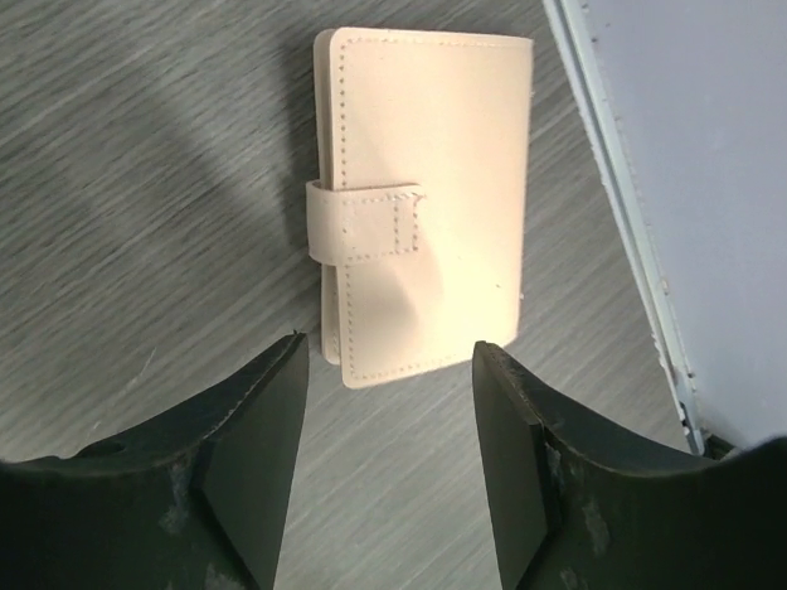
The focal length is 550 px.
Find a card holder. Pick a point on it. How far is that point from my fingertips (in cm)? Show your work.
Where the fingertips would meet: pixel (384, 351), depth ~ 14.9 cm
Card holder: pixel (417, 193), depth ~ 16.8 cm
Ahead = object depth - fingertip depth = 16.8 - 14.9 = 1.9 cm
Right of the fingertips ~ 1.0 cm
Down from the fingertips ~ -4.6 cm
Straight-line distance = sqrt(ahead**2 + right**2 + down**2) = sqrt(1.9**2 + 1.0**2 + (-4.6)**2) = 5.1 cm
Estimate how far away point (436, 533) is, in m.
0.242
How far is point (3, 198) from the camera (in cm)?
14.0
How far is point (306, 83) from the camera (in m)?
0.165
